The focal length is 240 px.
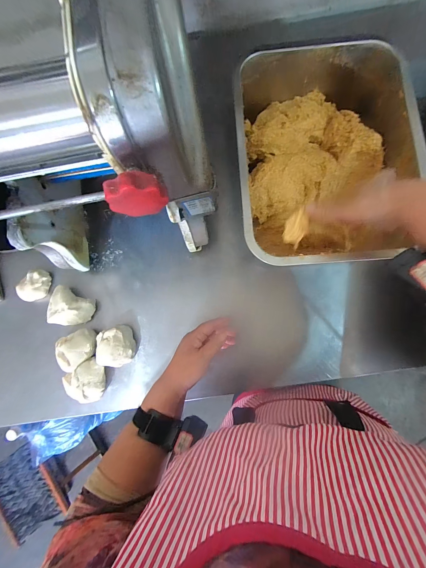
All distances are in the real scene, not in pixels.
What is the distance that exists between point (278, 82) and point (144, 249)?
0.393 meters

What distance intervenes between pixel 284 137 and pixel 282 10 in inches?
17.21

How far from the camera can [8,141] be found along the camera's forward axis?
0.362m

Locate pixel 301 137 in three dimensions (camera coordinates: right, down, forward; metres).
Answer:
(0.148, -0.244, 0.401)

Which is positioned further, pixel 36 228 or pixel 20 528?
pixel 20 528

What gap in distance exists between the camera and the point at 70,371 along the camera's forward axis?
441 millimetres

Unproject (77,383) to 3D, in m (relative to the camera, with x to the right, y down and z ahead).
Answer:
(-0.236, 0.175, 0.438)

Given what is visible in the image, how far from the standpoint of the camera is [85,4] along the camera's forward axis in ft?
0.495

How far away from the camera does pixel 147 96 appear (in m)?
0.153

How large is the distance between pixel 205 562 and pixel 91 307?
0.421 metres

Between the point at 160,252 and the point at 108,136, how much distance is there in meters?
0.341

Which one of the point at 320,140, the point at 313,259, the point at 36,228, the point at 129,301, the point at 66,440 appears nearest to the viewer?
the point at 313,259

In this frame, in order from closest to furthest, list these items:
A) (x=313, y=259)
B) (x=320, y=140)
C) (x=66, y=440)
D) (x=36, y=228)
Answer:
(x=313, y=259) → (x=36, y=228) → (x=320, y=140) → (x=66, y=440)

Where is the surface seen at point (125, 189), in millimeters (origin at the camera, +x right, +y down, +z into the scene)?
(-60, -66, 172)

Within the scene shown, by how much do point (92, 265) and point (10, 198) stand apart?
193 millimetres

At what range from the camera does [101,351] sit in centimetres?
45.3

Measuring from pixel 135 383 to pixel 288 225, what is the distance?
408 mm

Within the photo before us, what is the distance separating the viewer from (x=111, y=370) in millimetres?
471

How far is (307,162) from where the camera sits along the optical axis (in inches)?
15.74

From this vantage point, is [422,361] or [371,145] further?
[422,361]

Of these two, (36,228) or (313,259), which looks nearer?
(313,259)

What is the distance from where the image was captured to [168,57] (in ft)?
0.569

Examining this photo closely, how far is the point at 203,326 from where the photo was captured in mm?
404
